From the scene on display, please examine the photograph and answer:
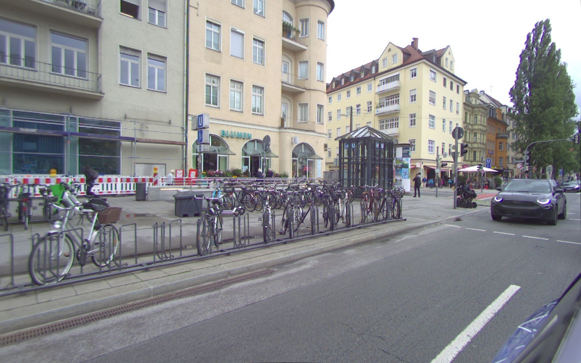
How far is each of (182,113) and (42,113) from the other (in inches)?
286

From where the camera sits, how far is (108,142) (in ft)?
56.0

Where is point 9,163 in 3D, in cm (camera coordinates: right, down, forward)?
(-1327, -69, 1440)

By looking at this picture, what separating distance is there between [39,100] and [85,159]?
339cm

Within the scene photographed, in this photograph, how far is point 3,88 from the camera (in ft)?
46.9

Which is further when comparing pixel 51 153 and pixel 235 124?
pixel 235 124

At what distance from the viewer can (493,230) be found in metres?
8.36

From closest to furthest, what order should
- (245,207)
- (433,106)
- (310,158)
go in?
1. (245,207)
2. (310,158)
3. (433,106)

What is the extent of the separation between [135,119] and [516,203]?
1916cm

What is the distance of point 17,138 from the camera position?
1453 centimetres

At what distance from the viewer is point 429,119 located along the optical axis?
43997 mm

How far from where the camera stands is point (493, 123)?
64.9 m

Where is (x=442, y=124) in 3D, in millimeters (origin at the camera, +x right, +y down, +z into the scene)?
(24411, -8027, 46998)

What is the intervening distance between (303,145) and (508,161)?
62.3 meters

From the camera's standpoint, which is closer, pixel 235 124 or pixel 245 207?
pixel 245 207

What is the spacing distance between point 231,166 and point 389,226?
1583 centimetres

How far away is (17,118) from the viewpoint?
14483mm

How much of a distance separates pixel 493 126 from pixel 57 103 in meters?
75.4

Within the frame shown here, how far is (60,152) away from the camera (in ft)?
51.2

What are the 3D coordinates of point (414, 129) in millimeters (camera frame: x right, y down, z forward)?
(18724, -6803, 44007)

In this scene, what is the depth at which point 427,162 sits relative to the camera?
43.5 meters

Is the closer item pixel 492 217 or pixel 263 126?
pixel 492 217

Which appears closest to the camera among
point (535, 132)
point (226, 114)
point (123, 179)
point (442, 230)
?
point (442, 230)
